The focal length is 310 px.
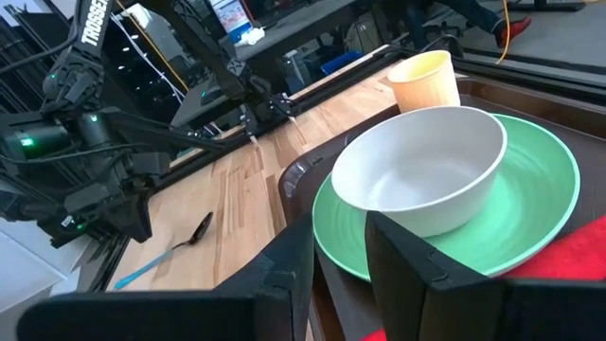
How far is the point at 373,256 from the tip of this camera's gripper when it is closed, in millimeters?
22

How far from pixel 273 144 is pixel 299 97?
0.184 meters

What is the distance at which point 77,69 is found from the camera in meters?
0.433

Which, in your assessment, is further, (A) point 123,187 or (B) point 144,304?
(A) point 123,187

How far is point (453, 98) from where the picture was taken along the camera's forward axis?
1.363 ft

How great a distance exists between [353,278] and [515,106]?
30.8 cm

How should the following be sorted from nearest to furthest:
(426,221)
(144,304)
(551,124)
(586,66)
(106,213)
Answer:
(144,304) < (426,221) < (551,124) < (106,213) < (586,66)

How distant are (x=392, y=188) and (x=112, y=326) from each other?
13.83 inches

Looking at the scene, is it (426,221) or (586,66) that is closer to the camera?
(426,221)

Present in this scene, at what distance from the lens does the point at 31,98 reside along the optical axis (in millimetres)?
2257

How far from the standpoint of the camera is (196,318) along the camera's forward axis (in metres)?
0.035

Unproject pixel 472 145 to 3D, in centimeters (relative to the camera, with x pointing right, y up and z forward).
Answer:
(17.0, 2.7, 31.6)

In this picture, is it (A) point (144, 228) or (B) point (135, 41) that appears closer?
(A) point (144, 228)

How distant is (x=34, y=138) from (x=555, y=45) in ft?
9.747

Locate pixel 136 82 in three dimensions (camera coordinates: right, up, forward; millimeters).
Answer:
(-1826, 946, 3243)

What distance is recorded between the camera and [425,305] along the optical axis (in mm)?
60

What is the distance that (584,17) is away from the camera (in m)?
2.348

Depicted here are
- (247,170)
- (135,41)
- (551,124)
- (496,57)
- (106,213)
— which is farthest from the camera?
(135,41)

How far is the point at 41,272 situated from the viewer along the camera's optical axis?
9.033 ft

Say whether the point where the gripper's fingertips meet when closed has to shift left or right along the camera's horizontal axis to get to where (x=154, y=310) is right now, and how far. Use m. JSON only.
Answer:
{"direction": "left", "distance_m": 0.028}

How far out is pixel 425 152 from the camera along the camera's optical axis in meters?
0.365

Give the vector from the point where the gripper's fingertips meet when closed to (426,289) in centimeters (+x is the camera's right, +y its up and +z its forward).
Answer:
(1.2, -0.4, -5.0)

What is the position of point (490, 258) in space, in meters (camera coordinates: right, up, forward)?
(0.148, -0.070, 0.245)

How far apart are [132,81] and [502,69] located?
3.598 m

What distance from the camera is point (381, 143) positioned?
37.6 cm

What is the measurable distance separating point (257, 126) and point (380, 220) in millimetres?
695

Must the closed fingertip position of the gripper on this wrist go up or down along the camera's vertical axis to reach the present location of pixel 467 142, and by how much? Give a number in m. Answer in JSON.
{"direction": "up", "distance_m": 0.049}
